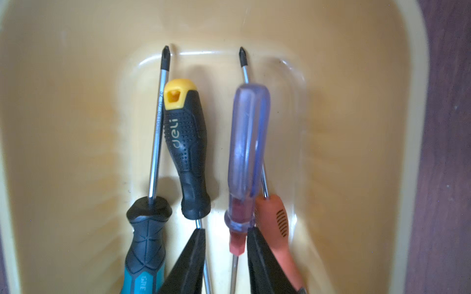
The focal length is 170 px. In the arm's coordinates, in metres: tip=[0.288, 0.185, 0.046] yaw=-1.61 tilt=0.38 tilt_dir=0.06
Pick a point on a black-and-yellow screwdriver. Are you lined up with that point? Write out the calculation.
Black-and-yellow screwdriver: at (184, 117)
Going straight down, the gripper lands at: (230, 224)
Offset right in the image: about -0.028 m
Offset up in the image: about 0.065 m
Image right, in the arm's axes = (cos(yaw), sin(yaw)) = (cos(-1.61), sin(-1.61)) = (-0.039, -0.999)
Image up, in the arm's axes = (-sin(yaw), cos(yaw)) = (0.999, -0.039)
Move = offset right * image right + offset up * image up = -0.028 * (-0.039, -0.999) + 0.065 * (0.999, -0.039) = (0.066, 0.025) m
New position = tip + move = (0.288, 0.185) + (0.066, 0.025) = (0.354, 0.210) m
Length of the move = sqrt(0.066^2 + 0.025^2) = 0.071 m
Lined up (within 0.02 m)? 0.071 >= 0.02, so no
